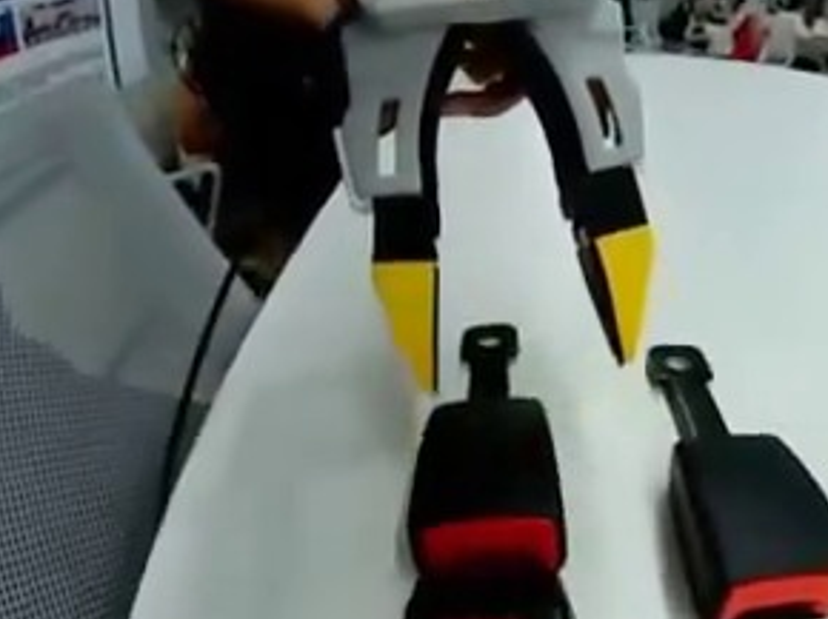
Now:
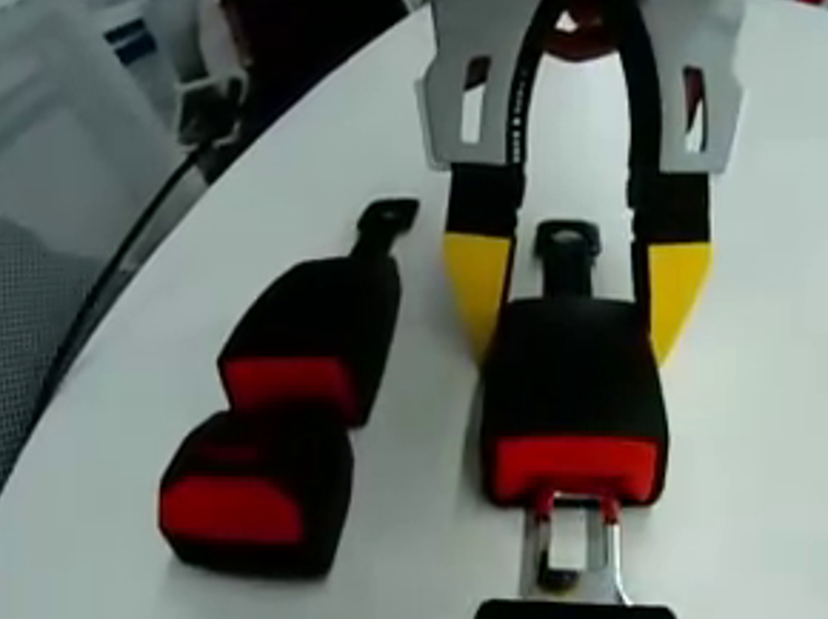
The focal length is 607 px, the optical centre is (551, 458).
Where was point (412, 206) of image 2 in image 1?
[510, 339]
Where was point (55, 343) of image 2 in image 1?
[134, 493]
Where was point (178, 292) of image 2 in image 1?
[275, 436]
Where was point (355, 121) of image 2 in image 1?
hidden
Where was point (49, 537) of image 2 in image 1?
out of view
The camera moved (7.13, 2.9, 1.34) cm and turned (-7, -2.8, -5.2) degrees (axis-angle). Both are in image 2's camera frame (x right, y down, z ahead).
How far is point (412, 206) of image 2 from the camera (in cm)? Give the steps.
In image 1: (510, 339)
Lens distortion: too large to triangulate
Depth by eye ≈ 28.2 cm
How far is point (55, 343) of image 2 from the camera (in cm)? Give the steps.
In image 1: (134, 493)
Lens distortion: too large to triangulate
Depth by eye ≈ 22.9 cm
